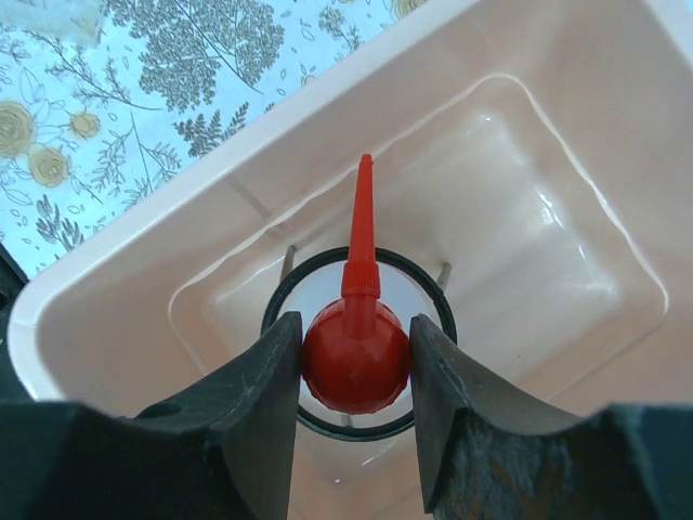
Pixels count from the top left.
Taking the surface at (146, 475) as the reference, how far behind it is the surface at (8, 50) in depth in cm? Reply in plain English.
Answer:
It's 29.0 cm deeper.
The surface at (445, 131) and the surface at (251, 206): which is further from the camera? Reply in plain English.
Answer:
I'd go with the surface at (445, 131).
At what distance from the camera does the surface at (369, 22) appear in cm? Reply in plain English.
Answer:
The depth is 32.3 cm.
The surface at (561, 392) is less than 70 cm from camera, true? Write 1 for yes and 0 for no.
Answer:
1
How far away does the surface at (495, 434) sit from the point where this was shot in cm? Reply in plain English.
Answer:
Depth: 5.3 cm.
